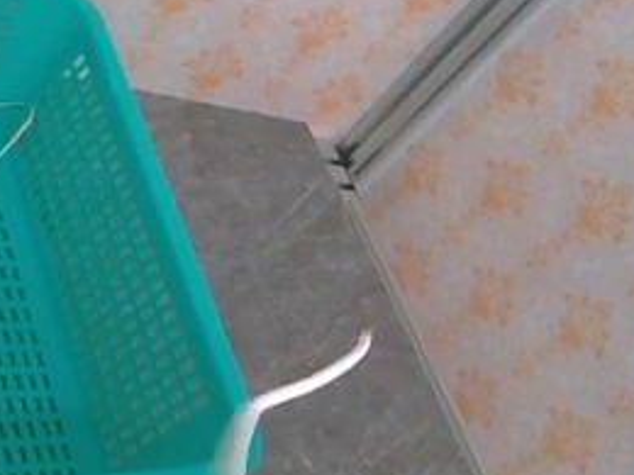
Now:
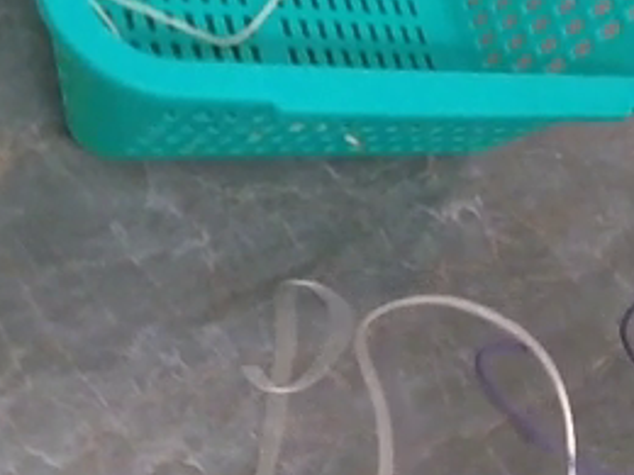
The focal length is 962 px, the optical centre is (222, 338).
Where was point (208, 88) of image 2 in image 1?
out of view
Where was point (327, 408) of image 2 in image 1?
out of view
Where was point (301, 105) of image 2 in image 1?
out of view
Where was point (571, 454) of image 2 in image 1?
out of view
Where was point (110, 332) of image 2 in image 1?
out of view
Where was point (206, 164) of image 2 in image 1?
out of view
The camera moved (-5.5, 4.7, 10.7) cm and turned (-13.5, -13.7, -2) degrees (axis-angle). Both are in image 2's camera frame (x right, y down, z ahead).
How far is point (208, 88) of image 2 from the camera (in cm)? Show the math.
In image 1: out of view, so can't triangulate
Depth ~ 26.2 cm
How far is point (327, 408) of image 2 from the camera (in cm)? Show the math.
In image 1: out of view, so can't triangulate
Depth ~ 36.5 cm
